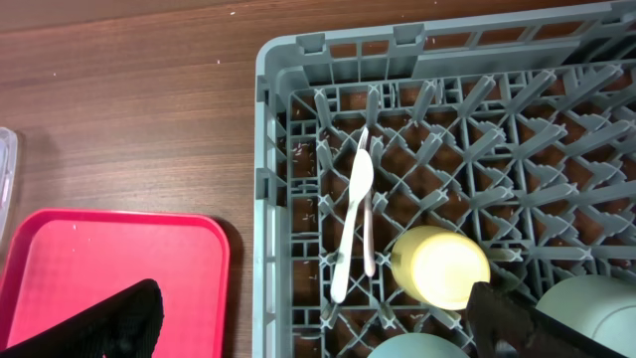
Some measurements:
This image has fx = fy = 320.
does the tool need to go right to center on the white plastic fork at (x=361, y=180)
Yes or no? Yes.
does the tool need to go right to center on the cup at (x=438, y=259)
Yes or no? Yes.
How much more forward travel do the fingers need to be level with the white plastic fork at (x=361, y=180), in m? Close to 0.223 metres.
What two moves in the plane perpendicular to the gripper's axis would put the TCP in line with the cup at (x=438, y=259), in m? In gripper coordinates, pointing the fingers straight at the cup at (x=438, y=259) calls for a shift of 0.092 metres to the right and 0.084 metres down.
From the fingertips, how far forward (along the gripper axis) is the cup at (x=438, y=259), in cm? Roughly 12.3 centimetres ahead of the tips.
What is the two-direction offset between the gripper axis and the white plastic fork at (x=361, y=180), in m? Move 0.045 metres to the right and 0.066 metres down.
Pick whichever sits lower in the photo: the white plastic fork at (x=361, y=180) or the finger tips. In the photo, the finger tips appear lower than the white plastic fork at (x=361, y=180).
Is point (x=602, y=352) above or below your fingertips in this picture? Point (x=602, y=352) appears below the fingertips in the picture.
